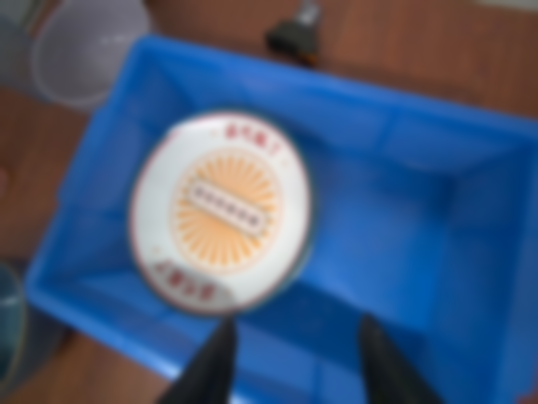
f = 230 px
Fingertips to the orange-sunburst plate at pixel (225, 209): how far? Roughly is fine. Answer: It's 173 mm.
